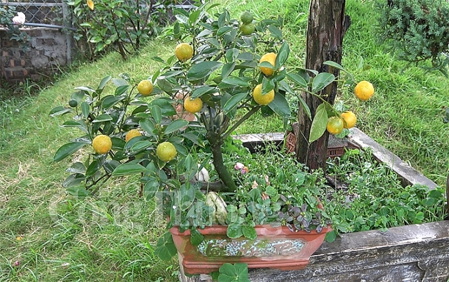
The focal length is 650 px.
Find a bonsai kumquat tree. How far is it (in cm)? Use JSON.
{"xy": [197, 126], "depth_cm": 163.6}
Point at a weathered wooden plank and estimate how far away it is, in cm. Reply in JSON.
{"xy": [390, 160], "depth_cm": 231.0}
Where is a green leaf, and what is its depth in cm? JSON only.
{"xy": [318, 123], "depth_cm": 151.5}
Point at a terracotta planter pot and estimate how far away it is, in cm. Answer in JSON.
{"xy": [247, 250], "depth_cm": 165.0}
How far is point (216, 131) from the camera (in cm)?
170.3
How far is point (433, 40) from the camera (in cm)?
195.4
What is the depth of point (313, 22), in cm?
191.3
